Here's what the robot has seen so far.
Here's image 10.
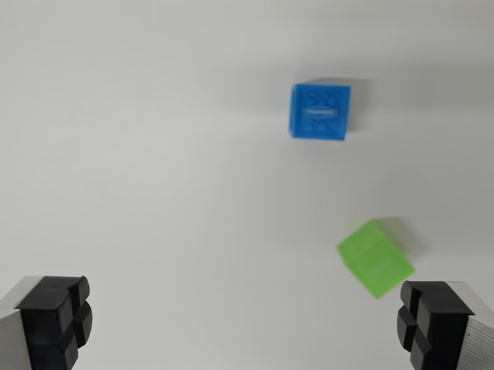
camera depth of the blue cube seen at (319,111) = 15.5 in
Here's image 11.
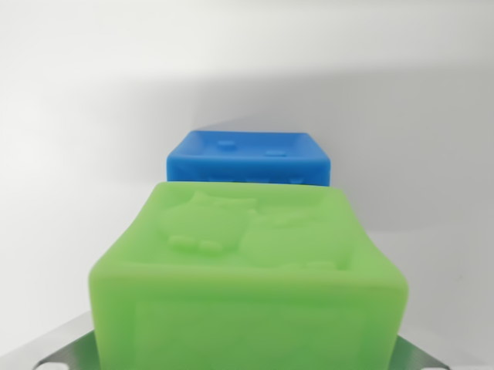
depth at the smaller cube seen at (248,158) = 5.0 in
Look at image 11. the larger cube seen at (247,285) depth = 2.7 in
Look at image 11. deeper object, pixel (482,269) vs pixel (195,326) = pixel (482,269)
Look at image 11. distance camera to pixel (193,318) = 2.8 in
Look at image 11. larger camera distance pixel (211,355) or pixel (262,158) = pixel (262,158)
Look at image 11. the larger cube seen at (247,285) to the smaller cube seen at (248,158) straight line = 2.5 in
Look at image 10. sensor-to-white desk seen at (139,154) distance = 18.2 in
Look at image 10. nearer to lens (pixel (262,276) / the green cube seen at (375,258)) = the green cube seen at (375,258)
